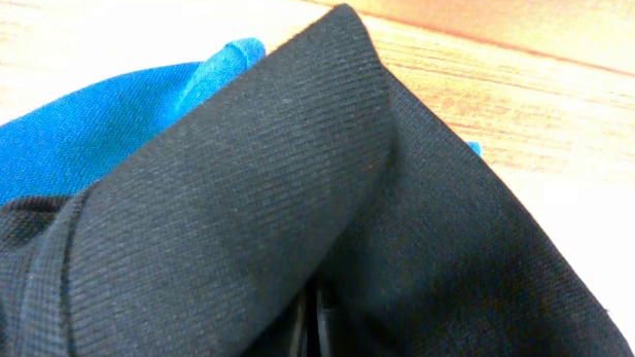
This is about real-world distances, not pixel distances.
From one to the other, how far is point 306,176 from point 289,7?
8.80 inches

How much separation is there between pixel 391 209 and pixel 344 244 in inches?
0.54

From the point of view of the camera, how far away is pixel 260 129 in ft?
0.20

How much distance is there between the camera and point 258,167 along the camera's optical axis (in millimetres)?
60

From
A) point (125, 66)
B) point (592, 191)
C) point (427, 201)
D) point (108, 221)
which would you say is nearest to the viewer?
point (108, 221)

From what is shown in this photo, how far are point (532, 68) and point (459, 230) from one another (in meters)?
0.26

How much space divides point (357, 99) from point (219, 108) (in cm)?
2.7

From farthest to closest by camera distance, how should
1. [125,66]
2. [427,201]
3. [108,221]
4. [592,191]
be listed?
[592,191] > [125,66] > [427,201] > [108,221]

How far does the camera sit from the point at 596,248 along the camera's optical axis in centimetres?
24.5

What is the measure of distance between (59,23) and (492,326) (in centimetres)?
28.9

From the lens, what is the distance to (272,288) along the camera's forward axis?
6.2cm

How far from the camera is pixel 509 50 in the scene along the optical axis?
0.27m

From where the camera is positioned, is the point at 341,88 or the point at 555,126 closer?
the point at 341,88

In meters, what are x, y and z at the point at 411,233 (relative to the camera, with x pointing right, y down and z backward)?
(0.021, 0.012, -0.077)

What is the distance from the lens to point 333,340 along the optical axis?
62mm

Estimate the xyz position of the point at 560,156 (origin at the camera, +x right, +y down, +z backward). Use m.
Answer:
(0.186, -0.017, -0.255)

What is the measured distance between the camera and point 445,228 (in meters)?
0.08

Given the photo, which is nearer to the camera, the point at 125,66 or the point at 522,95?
the point at 125,66

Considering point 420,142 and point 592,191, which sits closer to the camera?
point 420,142

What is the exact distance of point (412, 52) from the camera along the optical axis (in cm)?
25.3

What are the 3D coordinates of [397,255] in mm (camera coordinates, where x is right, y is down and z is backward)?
(18, 18, -77)

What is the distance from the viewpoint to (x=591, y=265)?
24.2cm

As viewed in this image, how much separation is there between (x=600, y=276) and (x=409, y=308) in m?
0.25
